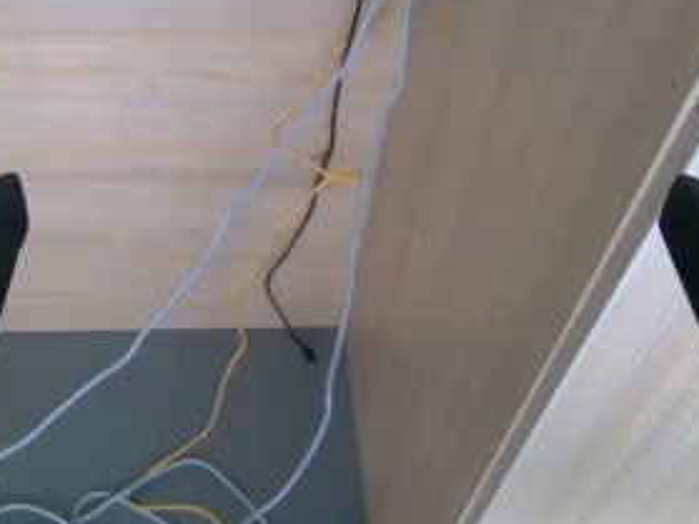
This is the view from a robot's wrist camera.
[request] Order the surface at <677, 104> and the surface at <514, 101> by distance to the camera: which is closest?
[reply] the surface at <677, 104>
[request] Quick one: depth of the surface at <595, 139> (cm)?
[reply] approx. 48.9 cm
[request] What's the depth to the surface at <454, 26> (cm)?
[reply] approx. 74.2 cm
[request] Along the viewing direction, how far away is the surface at <119, 282> (cm)?
[reply] approx. 117.0 cm
[request] Could you estimate how far the surface at <316, 344> is from the camera (cm)?
[reply] approx. 126.1 cm
[request] How far off is the surface at <108, 279> from whoever took this picture (cm)?
[reply] approx. 116.3 cm
[request] What's the length of the vector from the surface at <514, 101> to the surface at <108, 279> (cm)?
[reply] approx. 72.9 cm
